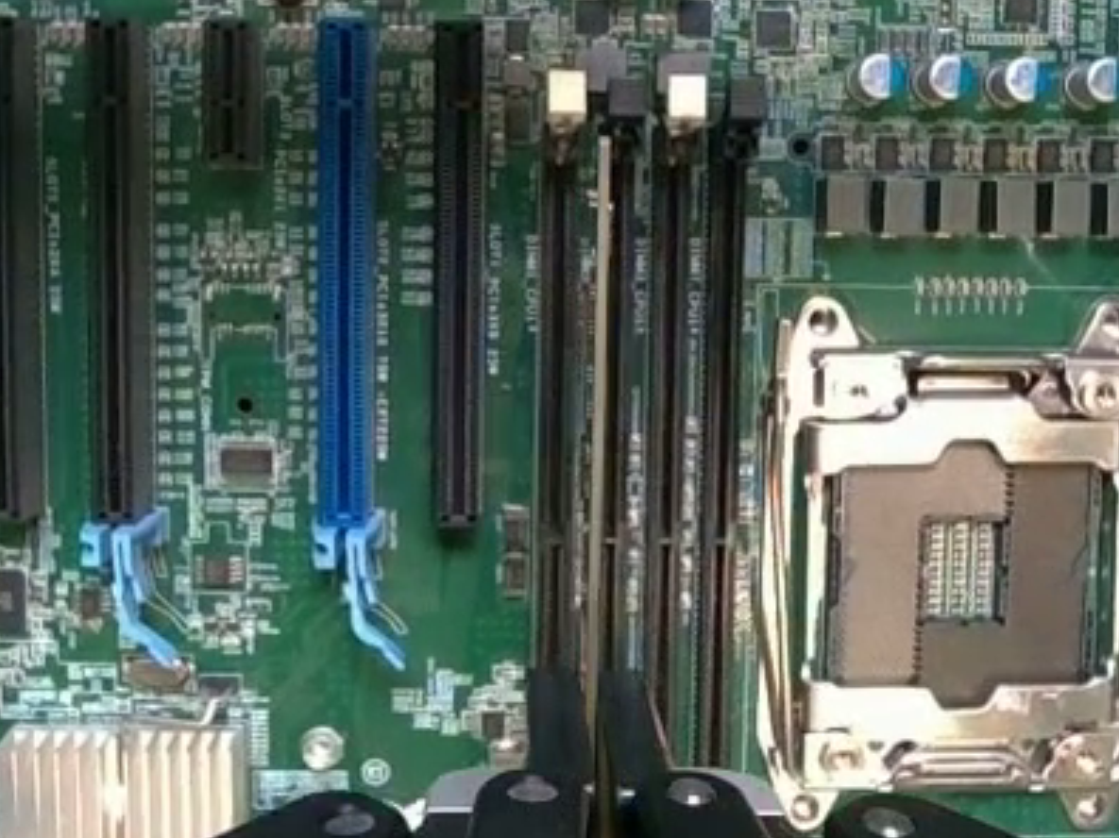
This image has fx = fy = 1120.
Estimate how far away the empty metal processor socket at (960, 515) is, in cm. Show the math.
True size ≈ 8.3 cm
Endpoints: (958, 784), (962, 353)
Size in pixels = √((962 − 958)² + (784 − 353)²) = 431 px
Distance from the camera = focal length × true size ÷ size in pixels = 1120 × 8.3 ÷ 431 = 21.6 cm
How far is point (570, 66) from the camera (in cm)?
20.7
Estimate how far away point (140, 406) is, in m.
0.206
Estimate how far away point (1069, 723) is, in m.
0.213
